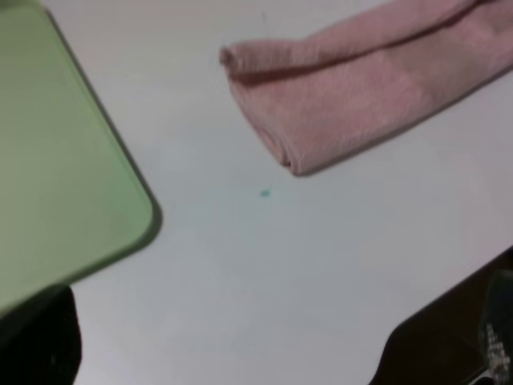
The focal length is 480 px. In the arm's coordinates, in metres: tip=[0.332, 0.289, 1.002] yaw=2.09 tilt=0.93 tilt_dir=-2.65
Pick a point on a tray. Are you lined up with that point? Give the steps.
Tray: pixel (56, 160)
Where the gripper would land, going straight down: below the image
Gap right in the image ~ -0.183 m
Gap up in the image ~ 0.224 m
Image right, in the arm's axes = (cos(yaw), sin(yaw)) = (cos(2.09), sin(2.09)) = (-0.496, 0.868)
Image up, in the arm's axes = (-sin(yaw), cos(yaw)) = (-0.868, -0.496)
Move = gap right * image right + gap up * image up = -0.183 * (-0.496, 0.868) + 0.224 * (-0.868, -0.496) = (-0.104, -0.270) m
Goal = tip + move = (0.332, 0.289) + (-0.104, -0.270) = (0.228, 0.019) m
Distance to move = sqrt((-0.104)**2 + (-0.270)**2) = 0.289 m
Lined up (within 0.02 m)? 0.289 >= 0.02, so no
